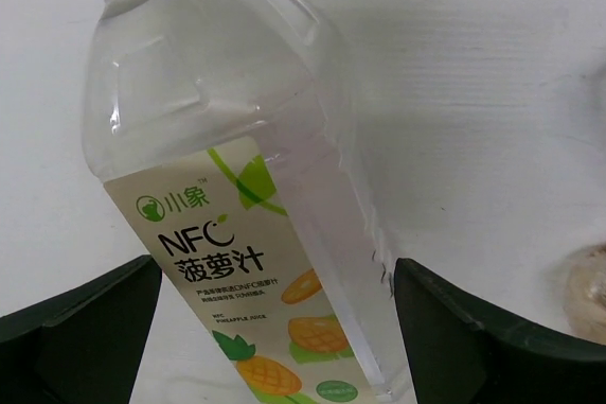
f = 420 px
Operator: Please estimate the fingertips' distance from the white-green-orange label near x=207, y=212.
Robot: 3.7 centimeters
